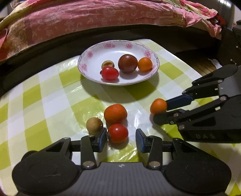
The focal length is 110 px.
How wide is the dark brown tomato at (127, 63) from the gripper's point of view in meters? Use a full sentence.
The span of the dark brown tomato at (127, 63) from edge to edge is 0.041 m.

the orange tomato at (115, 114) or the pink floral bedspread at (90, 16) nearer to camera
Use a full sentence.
When the orange tomato at (115, 114) and the pink floral bedspread at (90, 16) are compared by distance to the camera, the closer is the orange tomato.

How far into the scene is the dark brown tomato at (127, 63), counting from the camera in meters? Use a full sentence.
The camera's distance to the dark brown tomato at (127, 63) comes out to 0.216 m.

